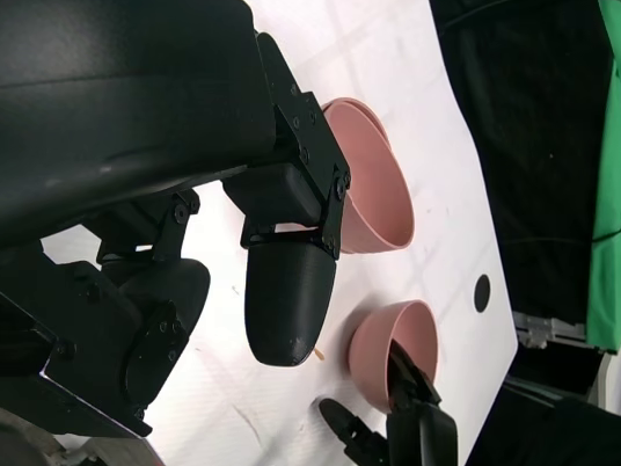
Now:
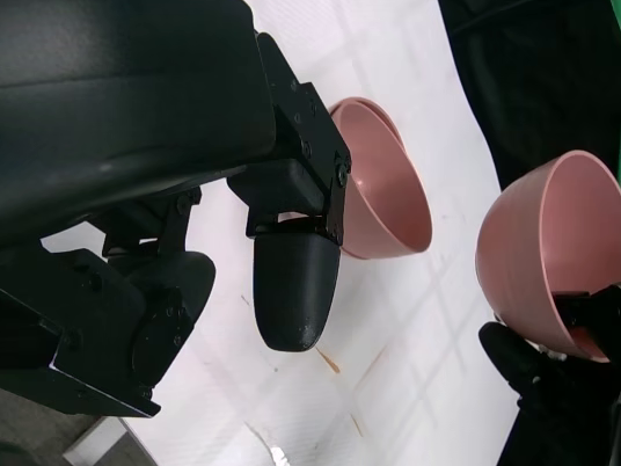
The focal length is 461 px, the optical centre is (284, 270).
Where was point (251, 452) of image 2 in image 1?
[239, 434]
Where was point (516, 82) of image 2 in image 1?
[504, 78]
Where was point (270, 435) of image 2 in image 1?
[257, 418]
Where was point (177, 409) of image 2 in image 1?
[168, 393]
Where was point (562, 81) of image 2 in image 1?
[549, 78]
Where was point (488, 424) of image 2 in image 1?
[466, 410]
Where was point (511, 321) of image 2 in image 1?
moved
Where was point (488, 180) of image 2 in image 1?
[473, 175]
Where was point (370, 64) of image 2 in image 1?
[360, 61]
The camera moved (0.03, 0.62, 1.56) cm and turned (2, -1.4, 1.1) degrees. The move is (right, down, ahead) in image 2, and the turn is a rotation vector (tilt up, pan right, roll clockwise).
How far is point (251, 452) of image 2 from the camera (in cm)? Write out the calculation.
In image 1: (239, 434)
Lens distortion: small
Corrected for the turn = (239, 434) rotated by (-2, 1.4, -1.1) degrees = (253, 453)
Shift in x = 253 - 251 = 2 px, too small to triangulate
Estimated depth ~ 34.7 cm
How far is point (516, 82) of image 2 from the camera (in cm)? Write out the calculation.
In image 1: (504, 78)
Lens distortion: small
Corrected for the turn = (504, 78) rotated by (-2, 1.4, -1.1) degrees = (511, 90)
Shift in y = 90 - 82 = 8 px, too small to triangulate
Estimated depth ~ 81.0 cm
